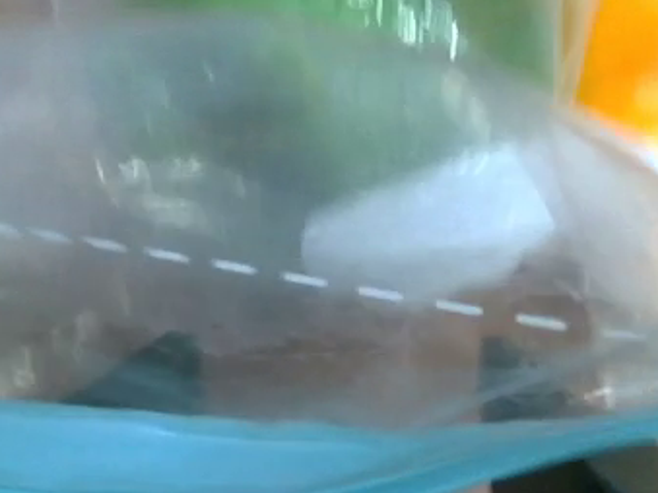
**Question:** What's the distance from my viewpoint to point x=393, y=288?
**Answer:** Roughly 160 mm.

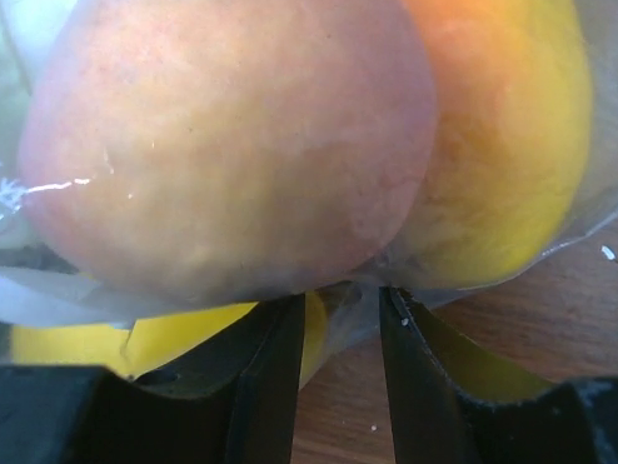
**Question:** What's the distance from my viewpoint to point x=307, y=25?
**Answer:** Roughly 74 mm.

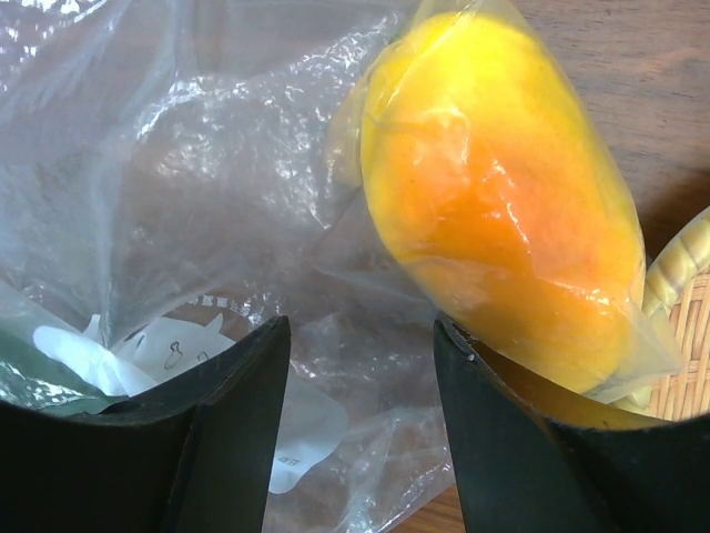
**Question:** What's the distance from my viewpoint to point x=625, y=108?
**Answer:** Roughly 137 mm.

